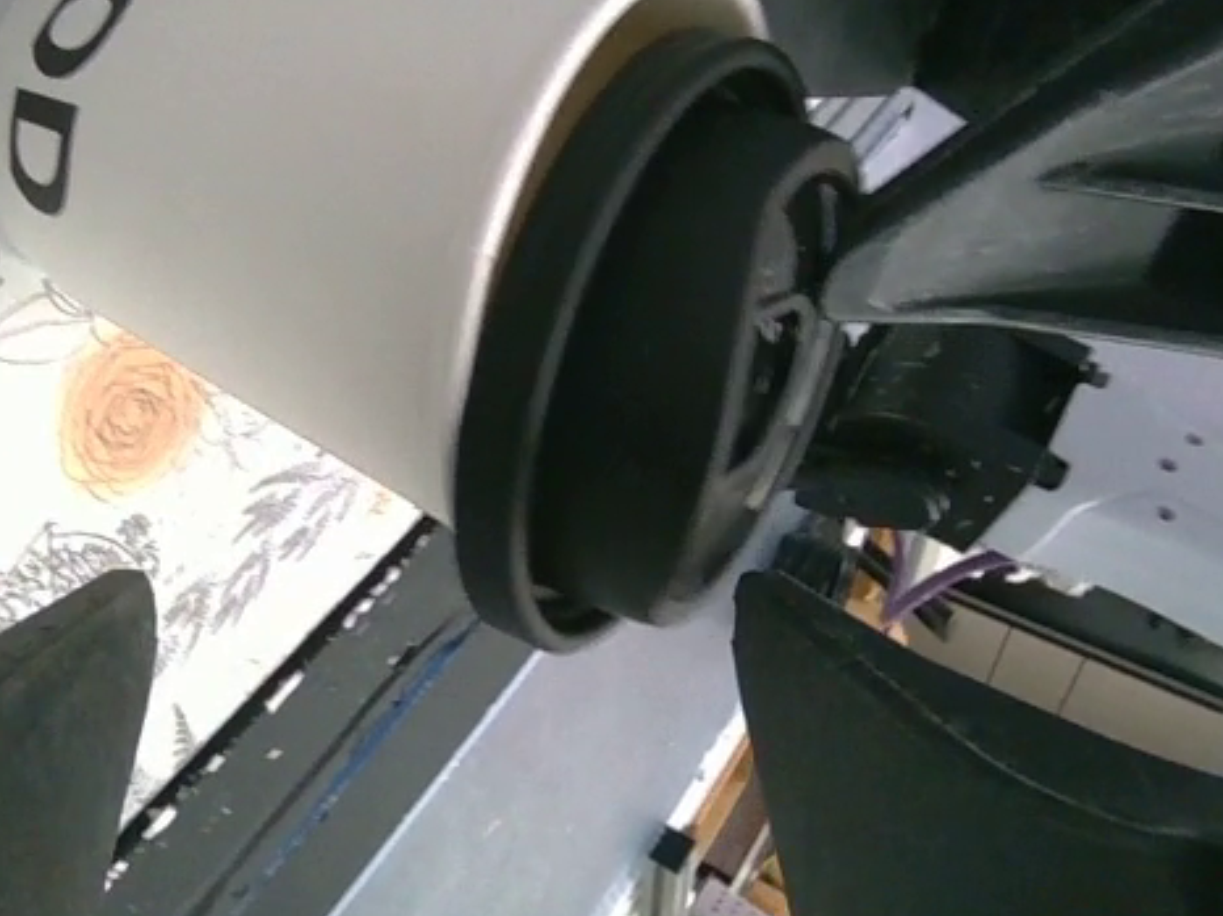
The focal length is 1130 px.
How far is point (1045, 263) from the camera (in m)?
0.169
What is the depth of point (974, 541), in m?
0.413
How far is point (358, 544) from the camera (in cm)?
33.6
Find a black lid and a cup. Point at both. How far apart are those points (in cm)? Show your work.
Black lid: at (657, 345), depth ≈ 12.8 cm
Cup: at (269, 122), depth ≈ 14.8 cm
Difference across the image ≈ 5.7 cm
Depth difference = 14.8 - 12.8 = 2.0 cm
Straight-line distance = √(difference across the image² + depth difference²) = √(5.7² + 2.0²) = 6.0 cm
